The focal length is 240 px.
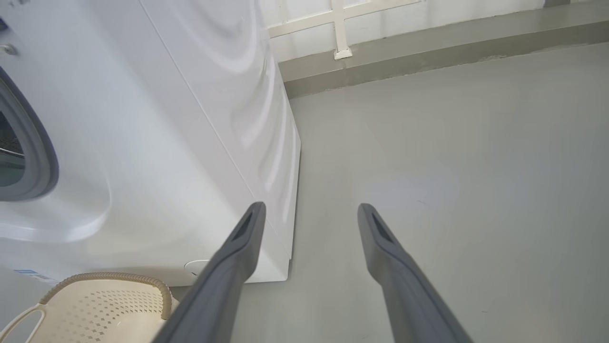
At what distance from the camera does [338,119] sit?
2.467 feet

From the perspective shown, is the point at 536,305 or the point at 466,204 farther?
the point at 466,204

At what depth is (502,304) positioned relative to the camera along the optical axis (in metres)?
0.314

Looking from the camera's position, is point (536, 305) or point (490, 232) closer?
point (536, 305)

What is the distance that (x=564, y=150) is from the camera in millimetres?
464

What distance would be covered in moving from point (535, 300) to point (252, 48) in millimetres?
555

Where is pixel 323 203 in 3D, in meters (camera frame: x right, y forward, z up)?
(0.041, 0.523, -0.070)

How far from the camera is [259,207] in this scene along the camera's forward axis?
97 mm

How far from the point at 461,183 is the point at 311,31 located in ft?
2.375

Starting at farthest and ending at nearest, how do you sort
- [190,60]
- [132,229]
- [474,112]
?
[474,112]
[132,229]
[190,60]

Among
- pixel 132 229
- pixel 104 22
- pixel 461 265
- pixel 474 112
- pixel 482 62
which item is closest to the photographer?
pixel 104 22

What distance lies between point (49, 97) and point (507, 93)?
931 mm

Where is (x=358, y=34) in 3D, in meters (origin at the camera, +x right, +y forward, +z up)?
(0.214, 0.911, 0.543)

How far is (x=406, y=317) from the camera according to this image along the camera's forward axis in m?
0.058

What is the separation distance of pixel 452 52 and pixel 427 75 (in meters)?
0.107

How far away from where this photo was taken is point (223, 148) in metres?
0.252

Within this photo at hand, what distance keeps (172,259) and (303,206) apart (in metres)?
0.273

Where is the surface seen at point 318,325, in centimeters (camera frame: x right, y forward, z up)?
(2.1, 35.2, -23.3)

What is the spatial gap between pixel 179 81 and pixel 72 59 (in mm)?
69

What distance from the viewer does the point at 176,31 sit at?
7.71 inches

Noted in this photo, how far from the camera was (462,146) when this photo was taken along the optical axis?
0.544 metres

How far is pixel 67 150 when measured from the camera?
223 millimetres

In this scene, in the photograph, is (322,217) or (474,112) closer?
(322,217)
